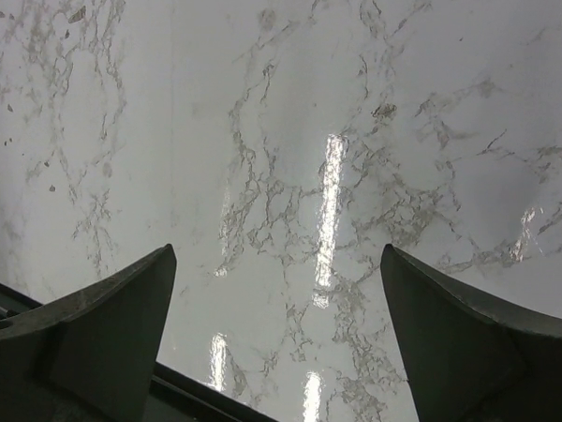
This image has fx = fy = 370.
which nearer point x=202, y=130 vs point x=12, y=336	point x=12, y=336
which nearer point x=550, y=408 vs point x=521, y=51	point x=550, y=408
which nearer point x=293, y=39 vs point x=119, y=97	point x=293, y=39
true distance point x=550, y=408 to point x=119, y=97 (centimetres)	32.6
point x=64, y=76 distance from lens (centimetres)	33.3
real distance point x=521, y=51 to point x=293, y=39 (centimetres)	12.1
